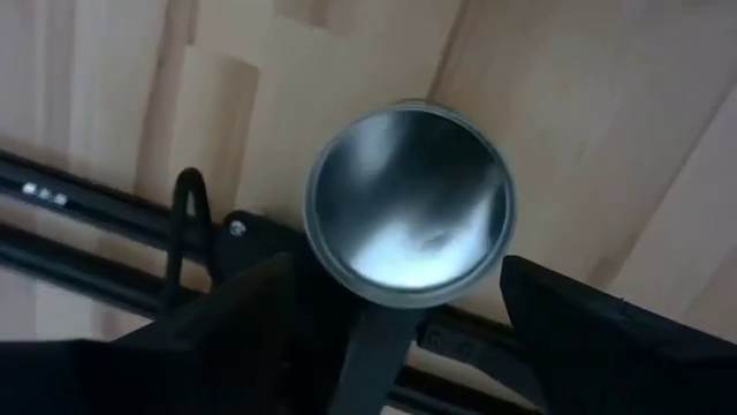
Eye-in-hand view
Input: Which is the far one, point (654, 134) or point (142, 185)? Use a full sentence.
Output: Between point (654, 134) and point (142, 185), the more distant from the lens is point (142, 185).
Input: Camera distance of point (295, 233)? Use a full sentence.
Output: In this image, the depth of point (295, 233) is roughly 21 centimeters.
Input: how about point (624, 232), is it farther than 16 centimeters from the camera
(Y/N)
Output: Y
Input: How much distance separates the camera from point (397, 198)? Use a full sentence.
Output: Relative to the camera, point (397, 198) sits at a depth of 13 centimeters.
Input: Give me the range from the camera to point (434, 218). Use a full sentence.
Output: In camera coordinates, point (434, 218) has a depth of 13 centimeters.
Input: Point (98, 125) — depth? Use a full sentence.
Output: The camera's distance to point (98, 125) comes out to 23 centimeters.
